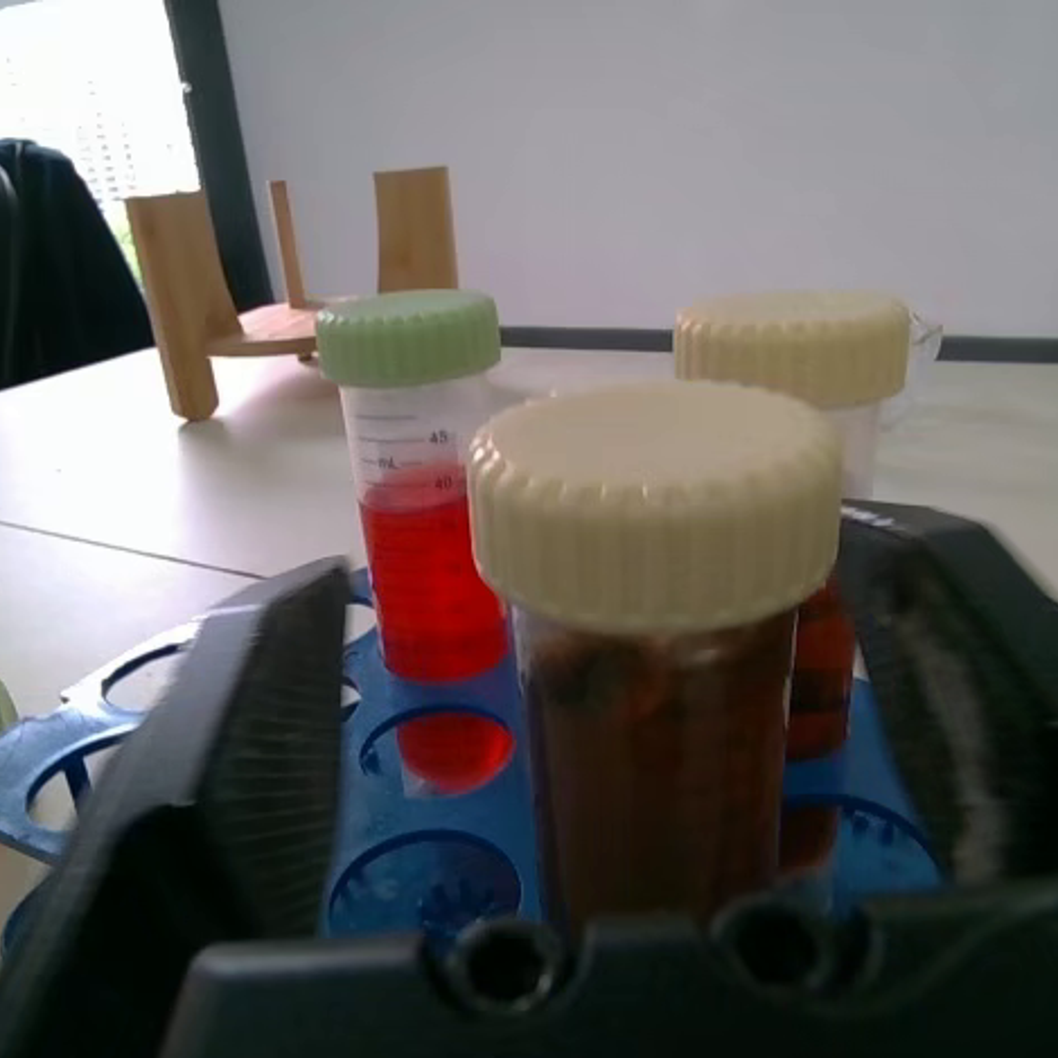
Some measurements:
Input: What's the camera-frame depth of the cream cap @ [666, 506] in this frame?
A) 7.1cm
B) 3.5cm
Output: A
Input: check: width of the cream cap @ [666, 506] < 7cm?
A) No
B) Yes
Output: B
